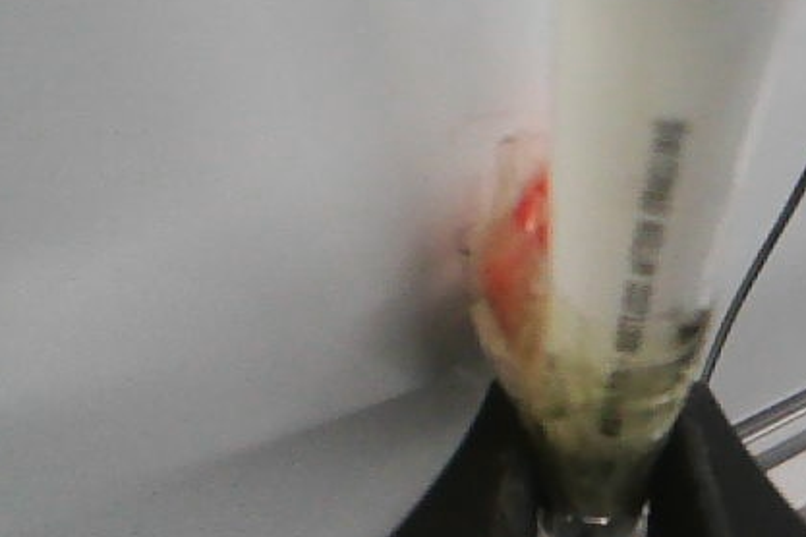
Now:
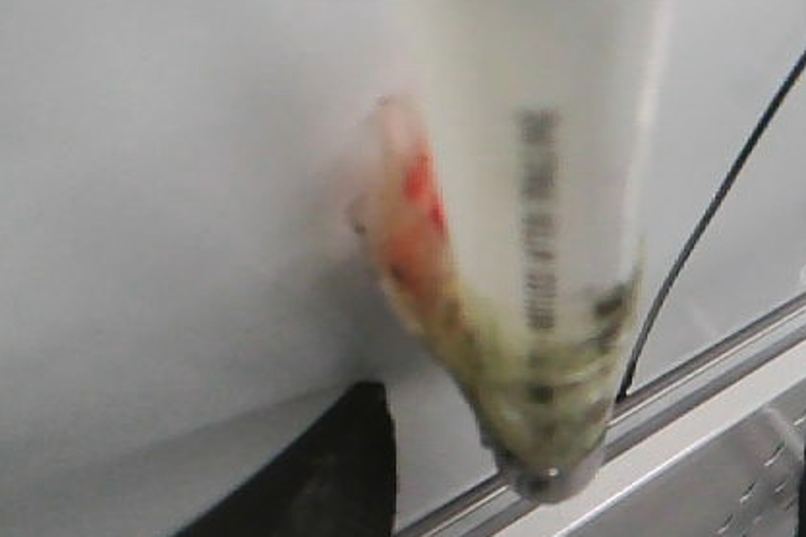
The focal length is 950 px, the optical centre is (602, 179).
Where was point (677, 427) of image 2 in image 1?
hidden
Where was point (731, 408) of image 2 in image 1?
[801, 487]
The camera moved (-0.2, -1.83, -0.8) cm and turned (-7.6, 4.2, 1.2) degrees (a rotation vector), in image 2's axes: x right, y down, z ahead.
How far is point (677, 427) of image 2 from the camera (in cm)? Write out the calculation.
Same point in image 1: hidden, so can't triangulate
Estimated depth ≈ 24.8 cm
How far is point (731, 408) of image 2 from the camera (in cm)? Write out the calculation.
Same point in image 1: (801, 487)
Lens distortion: small
Corrected for the turn = (801, 487) rotated by (7.6, -4.2, -1.2) degrees = (729, 347)
Shift in y = 347 − 408 = -61 px
Pixels from centre = 347 − 179 = 168 px
Depth = (focal length × move down − pixels from centre × move ahead) ÷ shift = (950 × (-1.83) − 168 × (-0.8)) ÷ (-61) = (-1738.5 − (-134.4)) ÷ (-61) = -1604.1 ÷ (-61) = 26.3 cm
